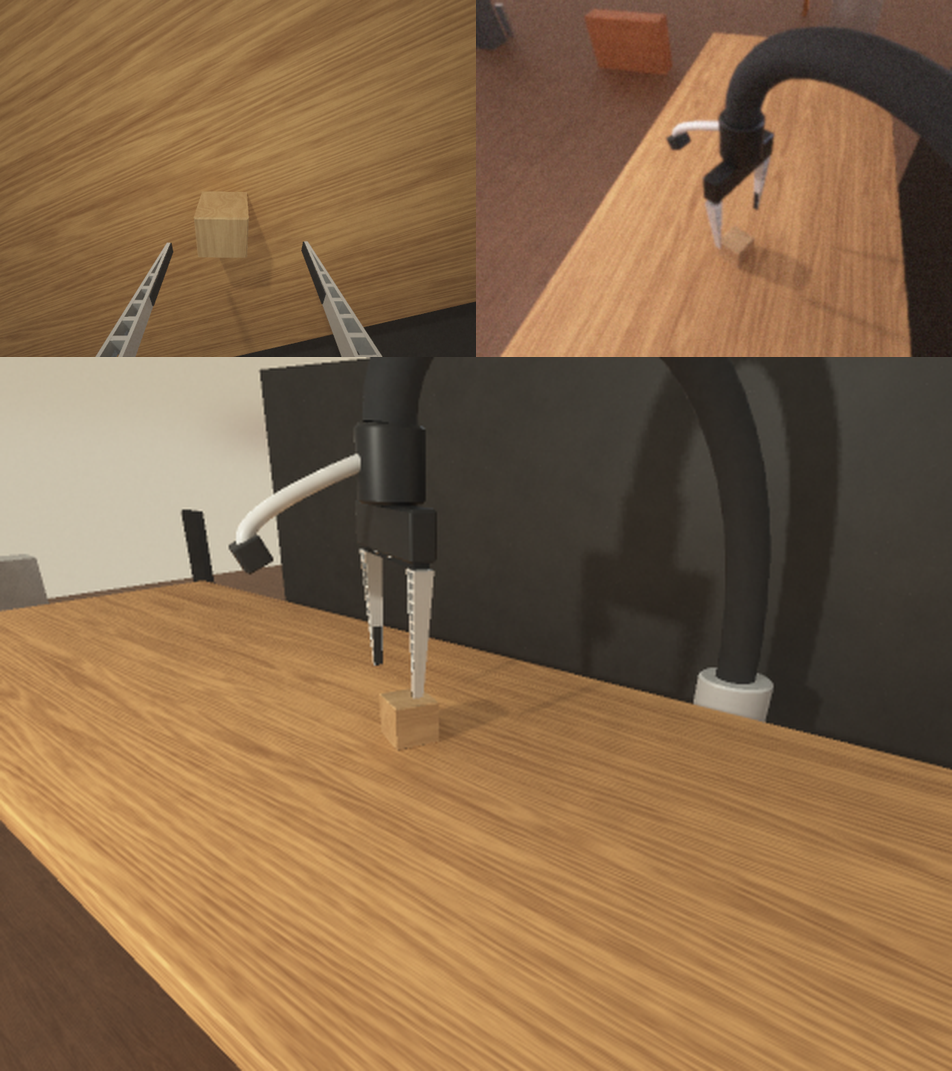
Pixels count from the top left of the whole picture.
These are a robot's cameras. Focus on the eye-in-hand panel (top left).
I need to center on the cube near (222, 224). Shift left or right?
Left, as far as I can tell.
